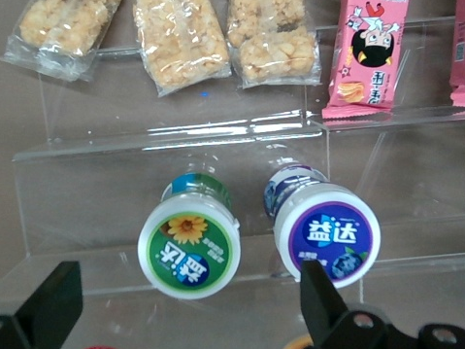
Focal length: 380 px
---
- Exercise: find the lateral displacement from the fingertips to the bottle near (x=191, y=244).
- Left by 0.4cm
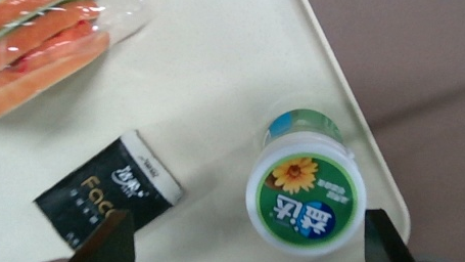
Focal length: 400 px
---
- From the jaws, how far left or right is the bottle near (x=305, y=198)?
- Right by 2.3cm
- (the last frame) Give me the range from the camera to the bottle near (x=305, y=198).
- About 17.7cm
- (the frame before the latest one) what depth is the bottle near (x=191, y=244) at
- About 19.7cm
